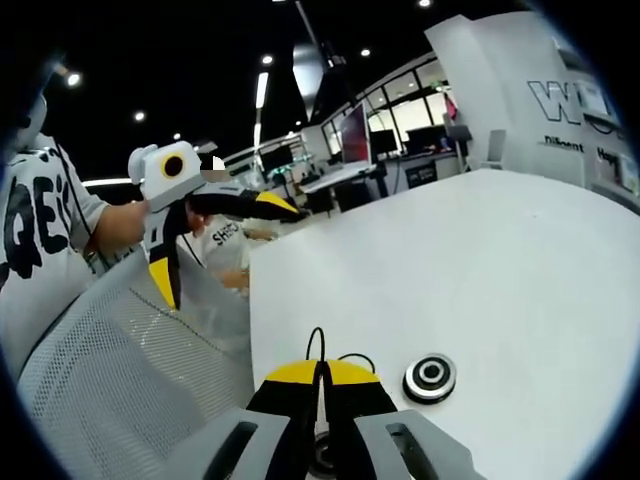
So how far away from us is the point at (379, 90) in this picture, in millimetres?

3096 mm

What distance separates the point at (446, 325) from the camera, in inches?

7.2 in

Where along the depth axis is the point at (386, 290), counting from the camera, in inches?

10.4 in

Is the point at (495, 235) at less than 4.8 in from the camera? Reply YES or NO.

NO

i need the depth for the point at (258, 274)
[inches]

16.8 in

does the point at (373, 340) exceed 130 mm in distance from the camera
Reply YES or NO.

YES

